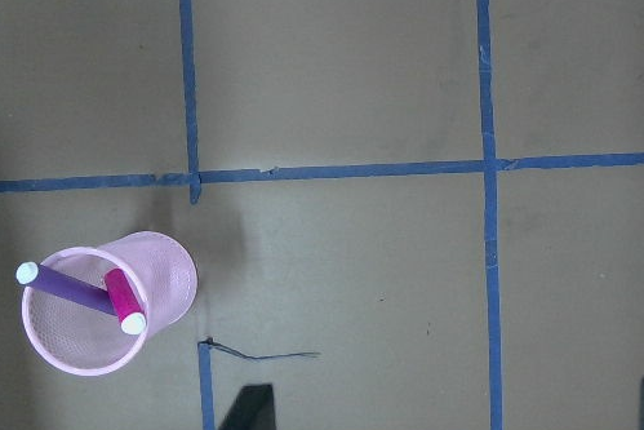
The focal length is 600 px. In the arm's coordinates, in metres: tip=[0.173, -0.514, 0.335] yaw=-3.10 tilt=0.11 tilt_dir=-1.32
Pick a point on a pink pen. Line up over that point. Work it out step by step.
Pink pen: at (129, 313)
Going straight down, the gripper lands at: (435, 246)
Offset right in the picture: about -0.204 m
Offset up in the picture: about -0.028 m
Picture right, in the arm's axes = (cos(yaw), sin(yaw)) = (cos(-3.10), sin(-3.10)) = (-0.999, -0.042)
Picture up, in the arm's axes = (-sin(yaw), cos(yaw)) = (0.042, -0.999)
Move = offset right * picture right + offset up * picture up = -0.204 * (-0.999, -0.042) + (-0.028) * (0.042, -0.999) = (0.203, 0.037) m
Target = tip + move = (0.173, -0.514) + (0.203, 0.037) = (0.376, -0.477) m
Distance to move = sqrt(0.203^2 + 0.037^2) = 0.206 m
Lined up before the move (within 0.02 m)? 0.206 >= 0.02, so no
